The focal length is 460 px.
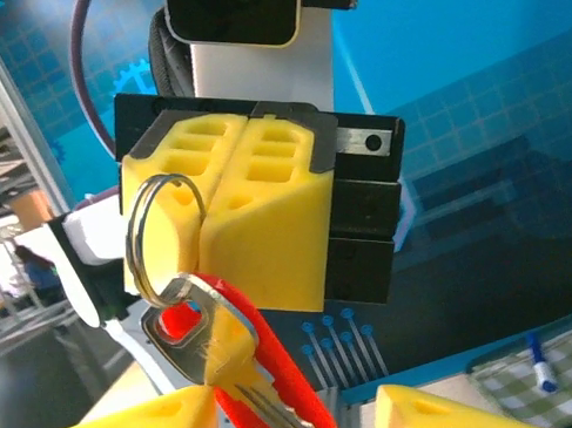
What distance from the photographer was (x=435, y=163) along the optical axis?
701mm

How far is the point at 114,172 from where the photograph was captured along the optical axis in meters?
0.772

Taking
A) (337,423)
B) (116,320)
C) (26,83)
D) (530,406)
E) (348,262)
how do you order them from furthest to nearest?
(26,83) > (337,423) > (530,406) > (116,320) > (348,262)

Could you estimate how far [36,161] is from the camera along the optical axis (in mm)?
762

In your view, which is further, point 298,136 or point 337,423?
point 337,423

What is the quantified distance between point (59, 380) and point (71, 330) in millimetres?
363

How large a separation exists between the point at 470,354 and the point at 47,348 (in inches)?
125.54

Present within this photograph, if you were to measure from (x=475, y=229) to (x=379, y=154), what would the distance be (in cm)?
60.9

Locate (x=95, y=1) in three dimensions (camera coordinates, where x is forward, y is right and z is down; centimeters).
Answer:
(72.1, -29.3, -32.7)

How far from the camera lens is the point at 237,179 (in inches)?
4.17

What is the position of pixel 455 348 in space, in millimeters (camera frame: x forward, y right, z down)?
(759, 284, 227)

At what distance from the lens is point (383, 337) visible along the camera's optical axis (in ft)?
2.528

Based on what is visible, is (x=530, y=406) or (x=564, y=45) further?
(x=564, y=45)

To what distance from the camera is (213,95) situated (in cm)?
21.6

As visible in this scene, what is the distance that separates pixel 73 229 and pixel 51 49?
445 mm

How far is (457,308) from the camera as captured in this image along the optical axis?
744 millimetres

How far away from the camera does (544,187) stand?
68.8cm

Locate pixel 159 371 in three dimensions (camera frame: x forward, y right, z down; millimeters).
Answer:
(467, -131, 163)

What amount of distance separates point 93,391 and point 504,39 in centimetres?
347.7

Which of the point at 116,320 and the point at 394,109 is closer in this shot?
the point at 116,320

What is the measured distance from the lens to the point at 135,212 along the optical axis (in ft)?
0.315

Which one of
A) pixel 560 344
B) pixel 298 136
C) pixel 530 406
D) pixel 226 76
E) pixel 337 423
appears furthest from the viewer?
pixel 337 423

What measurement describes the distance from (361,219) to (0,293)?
5.153 m
